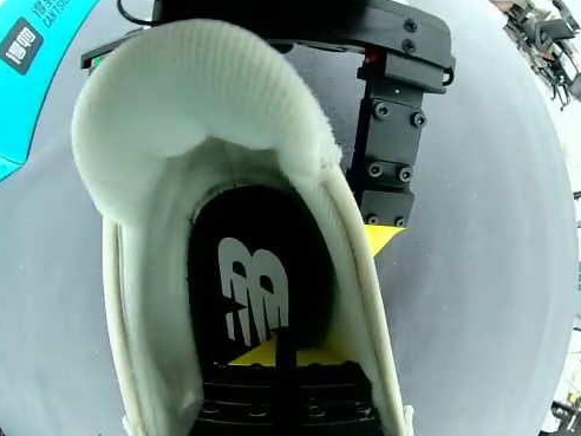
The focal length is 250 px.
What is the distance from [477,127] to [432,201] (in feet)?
0.327

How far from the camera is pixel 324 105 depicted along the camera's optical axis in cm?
15.0

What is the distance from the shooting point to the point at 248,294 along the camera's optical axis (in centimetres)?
10.4

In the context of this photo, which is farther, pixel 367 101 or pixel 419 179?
pixel 419 179

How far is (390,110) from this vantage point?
0.236 ft

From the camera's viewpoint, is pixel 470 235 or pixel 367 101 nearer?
pixel 367 101

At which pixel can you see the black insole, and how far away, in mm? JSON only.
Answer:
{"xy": [248, 272], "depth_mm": 102}

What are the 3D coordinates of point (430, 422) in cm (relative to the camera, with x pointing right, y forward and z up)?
(11.5, 12.5, -15.9)

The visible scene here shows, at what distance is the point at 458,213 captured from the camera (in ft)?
0.487

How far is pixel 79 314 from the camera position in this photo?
0.117m

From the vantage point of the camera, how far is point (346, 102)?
0.499ft

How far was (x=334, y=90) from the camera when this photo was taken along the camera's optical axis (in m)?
0.153

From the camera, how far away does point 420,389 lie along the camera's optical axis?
0.423 ft

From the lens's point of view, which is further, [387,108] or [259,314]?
[259,314]

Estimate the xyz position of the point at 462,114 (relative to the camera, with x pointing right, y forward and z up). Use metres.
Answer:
(0.145, 0.162, 0.093)

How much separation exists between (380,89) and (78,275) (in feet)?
0.648

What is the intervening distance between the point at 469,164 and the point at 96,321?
29.3 centimetres

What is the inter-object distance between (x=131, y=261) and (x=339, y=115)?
0.142 metres
